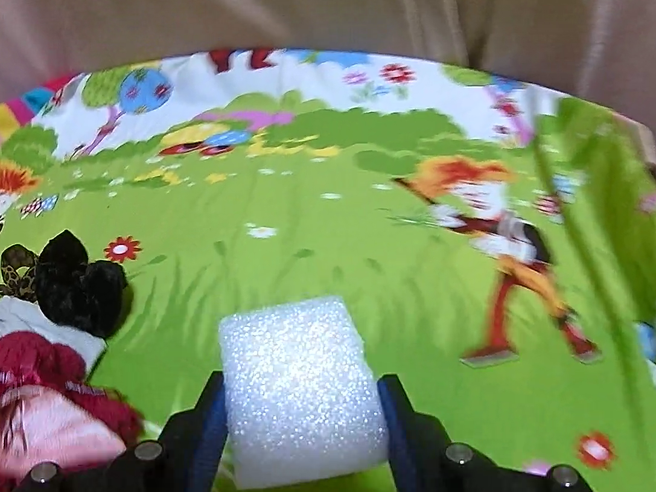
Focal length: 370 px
What's the grasp width for the white foam block at (305, 416)?
Answer:
Maybe 1.7 in.
Camera distance of the white foam block at (305, 416)?
Answer:
It's roughly 3.8 in from the lens.
